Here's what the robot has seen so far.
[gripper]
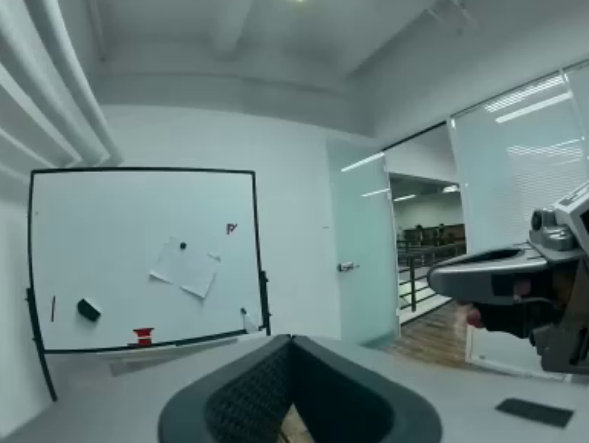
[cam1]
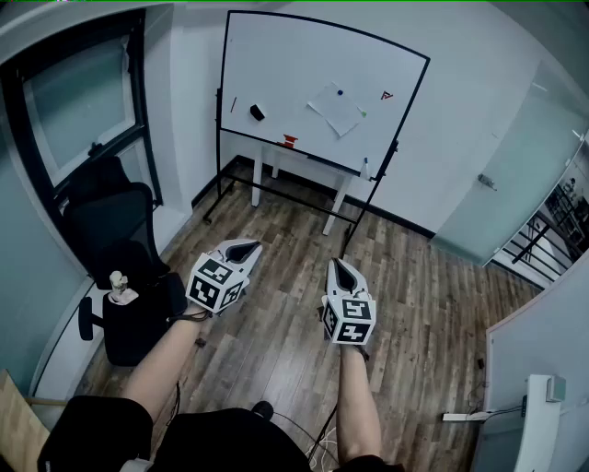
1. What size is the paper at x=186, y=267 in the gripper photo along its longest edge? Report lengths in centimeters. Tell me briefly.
My estimate is 29.7 centimeters.
